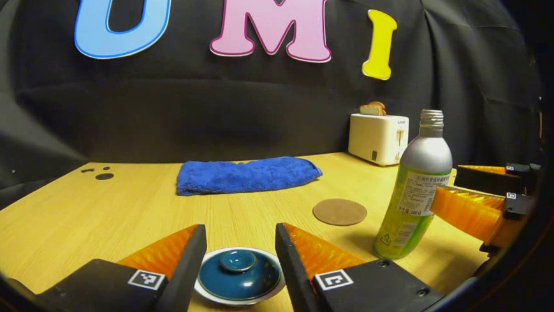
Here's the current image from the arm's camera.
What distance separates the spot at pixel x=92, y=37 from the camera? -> roughly 268mm
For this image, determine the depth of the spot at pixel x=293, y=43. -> roughly 496mm
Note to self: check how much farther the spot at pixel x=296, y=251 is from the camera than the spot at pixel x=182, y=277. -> roughly 33mm
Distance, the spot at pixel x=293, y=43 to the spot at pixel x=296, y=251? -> roughly 573mm
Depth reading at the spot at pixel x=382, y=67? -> roughly 627mm
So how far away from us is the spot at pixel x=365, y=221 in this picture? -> roughly 291mm
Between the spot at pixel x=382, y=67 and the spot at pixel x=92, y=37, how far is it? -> roughly 947mm
